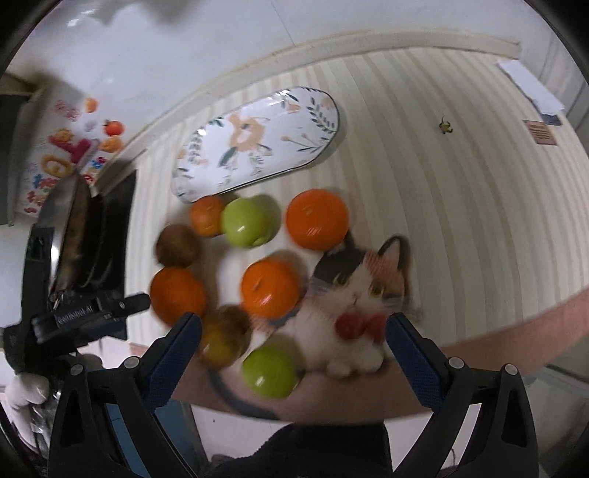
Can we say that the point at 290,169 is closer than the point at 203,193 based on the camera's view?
Yes

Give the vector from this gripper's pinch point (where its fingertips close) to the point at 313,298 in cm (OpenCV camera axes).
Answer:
(2.1, 1.7, 11.3)

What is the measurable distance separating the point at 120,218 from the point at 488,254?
2.169ft

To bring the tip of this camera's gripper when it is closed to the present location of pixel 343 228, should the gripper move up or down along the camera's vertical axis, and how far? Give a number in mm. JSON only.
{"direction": "up", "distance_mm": 57}

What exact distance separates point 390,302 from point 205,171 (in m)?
0.319

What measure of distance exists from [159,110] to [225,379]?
1.758ft

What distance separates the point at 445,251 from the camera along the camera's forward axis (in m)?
0.204

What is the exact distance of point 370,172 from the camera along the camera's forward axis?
24.9 cm

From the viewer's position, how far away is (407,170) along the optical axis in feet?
0.768

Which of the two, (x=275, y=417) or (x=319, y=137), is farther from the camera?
(x=319, y=137)

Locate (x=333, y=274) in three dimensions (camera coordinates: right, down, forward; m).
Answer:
(0.043, 0.026, 0.241)

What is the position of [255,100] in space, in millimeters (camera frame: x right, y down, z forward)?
(-59, -237, 303)

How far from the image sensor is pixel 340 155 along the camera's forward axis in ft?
0.872

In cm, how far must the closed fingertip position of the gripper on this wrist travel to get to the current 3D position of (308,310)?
11.7

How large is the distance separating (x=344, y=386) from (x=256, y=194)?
0.259m

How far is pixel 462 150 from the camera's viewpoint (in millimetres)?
212

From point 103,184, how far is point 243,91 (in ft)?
1.752

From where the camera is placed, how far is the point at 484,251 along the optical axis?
186mm

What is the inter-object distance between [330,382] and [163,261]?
0.250 meters

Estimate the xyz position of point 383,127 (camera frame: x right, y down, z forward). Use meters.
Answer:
(0.121, -0.163, 0.254)

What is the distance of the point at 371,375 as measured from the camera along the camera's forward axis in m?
0.203

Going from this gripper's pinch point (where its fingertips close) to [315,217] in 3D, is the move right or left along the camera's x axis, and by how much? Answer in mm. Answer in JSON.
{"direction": "right", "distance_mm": 20}

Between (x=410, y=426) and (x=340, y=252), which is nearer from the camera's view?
(x=340, y=252)

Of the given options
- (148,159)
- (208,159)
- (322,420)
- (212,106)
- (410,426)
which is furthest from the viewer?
(410,426)

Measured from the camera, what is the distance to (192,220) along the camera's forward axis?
0.859 ft

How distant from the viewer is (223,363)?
0.222 meters

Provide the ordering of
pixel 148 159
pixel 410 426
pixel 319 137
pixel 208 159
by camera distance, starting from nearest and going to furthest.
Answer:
1. pixel 319 137
2. pixel 208 159
3. pixel 148 159
4. pixel 410 426
